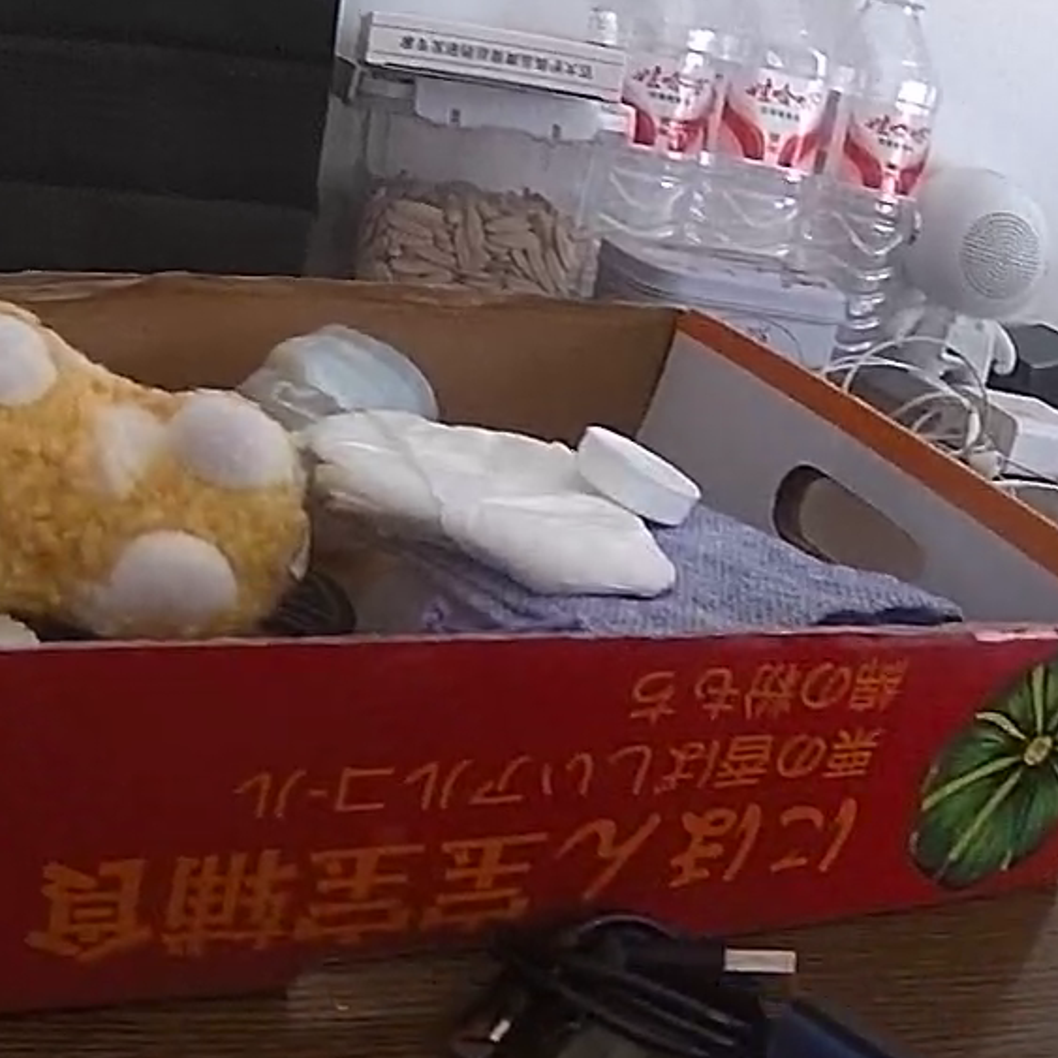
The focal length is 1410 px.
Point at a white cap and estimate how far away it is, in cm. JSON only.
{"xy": [643, 474], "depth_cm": 30.8}
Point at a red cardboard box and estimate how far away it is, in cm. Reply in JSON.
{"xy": [333, 840], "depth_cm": 21.7}
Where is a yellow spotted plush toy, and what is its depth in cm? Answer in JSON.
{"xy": [51, 483], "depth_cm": 26.2}
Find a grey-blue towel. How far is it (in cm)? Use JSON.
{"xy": [784, 577], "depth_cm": 27.6}
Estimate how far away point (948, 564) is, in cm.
33.3
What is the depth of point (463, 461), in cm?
31.4
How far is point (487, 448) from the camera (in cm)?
33.0
